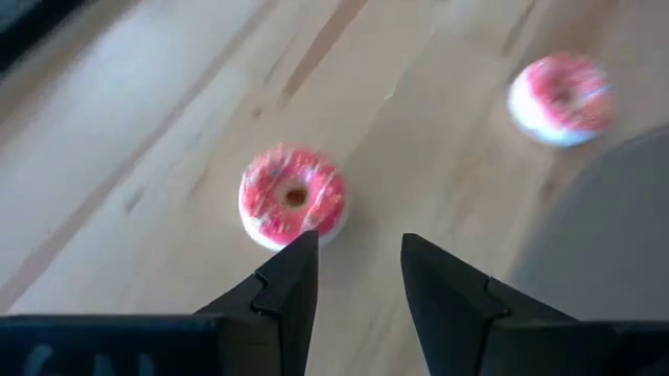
(1) Does the red-iced mini donut at (293, 195) lie left or right of the jaws?
Solution: Left
(2) How far ahead of the fingertips is the red-iced mini donut at (293, 195), measured along the gripper's pointing direction?
Solution: 1.8 in
